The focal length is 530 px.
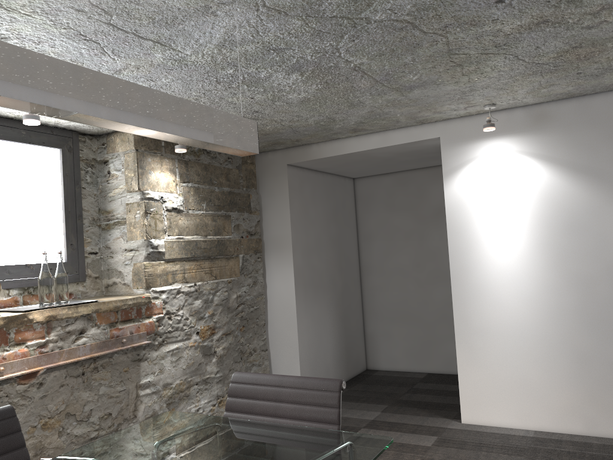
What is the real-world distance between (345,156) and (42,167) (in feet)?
7.20

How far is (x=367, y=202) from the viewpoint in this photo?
5558 millimetres

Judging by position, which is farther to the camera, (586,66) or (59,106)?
(586,66)

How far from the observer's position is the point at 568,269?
3.41 meters

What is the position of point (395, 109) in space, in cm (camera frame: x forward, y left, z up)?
(341, -57, 77)

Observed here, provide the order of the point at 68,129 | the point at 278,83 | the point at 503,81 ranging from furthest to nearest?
the point at 68,129, the point at 503,81, the point at 278,83

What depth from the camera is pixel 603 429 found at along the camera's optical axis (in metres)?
3.31

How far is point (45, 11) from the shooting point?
5.91 feet

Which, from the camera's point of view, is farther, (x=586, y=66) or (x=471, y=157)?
(x=471, y=157)

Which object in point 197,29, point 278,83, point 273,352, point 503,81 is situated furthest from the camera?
point 273,352

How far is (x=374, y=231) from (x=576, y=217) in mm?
2363

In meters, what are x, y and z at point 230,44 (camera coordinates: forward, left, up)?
(2.18, 0.31, 0.76)

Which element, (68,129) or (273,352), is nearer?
(68,129)

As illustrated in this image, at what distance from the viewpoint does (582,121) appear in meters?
3.37

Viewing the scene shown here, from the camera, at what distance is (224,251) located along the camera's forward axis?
13.3 feet

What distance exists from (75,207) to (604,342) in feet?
11.3

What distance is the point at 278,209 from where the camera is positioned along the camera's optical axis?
4.48 metres

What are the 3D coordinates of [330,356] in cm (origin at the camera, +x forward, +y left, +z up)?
(486, -22, -116)

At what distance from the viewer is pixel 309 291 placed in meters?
4.61

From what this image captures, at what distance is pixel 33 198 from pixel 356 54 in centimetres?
209

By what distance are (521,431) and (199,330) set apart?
2.28 meters

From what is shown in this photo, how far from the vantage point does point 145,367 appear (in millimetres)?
3295

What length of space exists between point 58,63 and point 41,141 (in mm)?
2295
